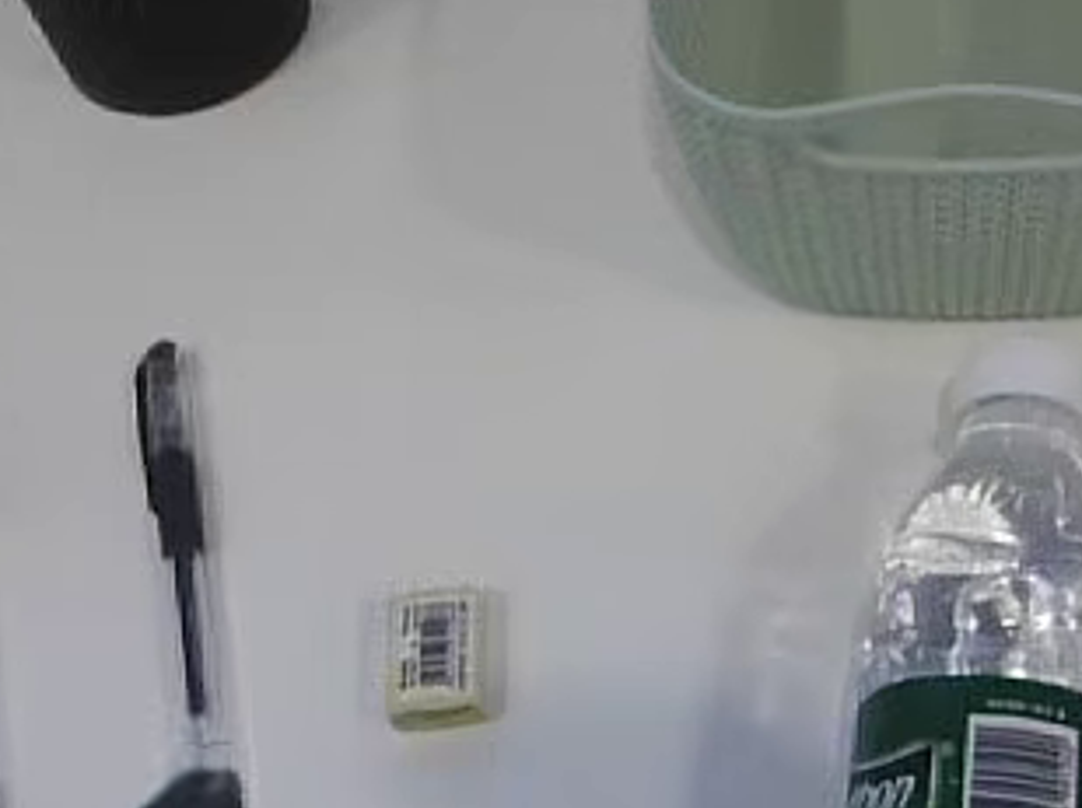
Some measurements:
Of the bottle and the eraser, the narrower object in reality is the eraser.
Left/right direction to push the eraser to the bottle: right.
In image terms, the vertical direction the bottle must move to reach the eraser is up.
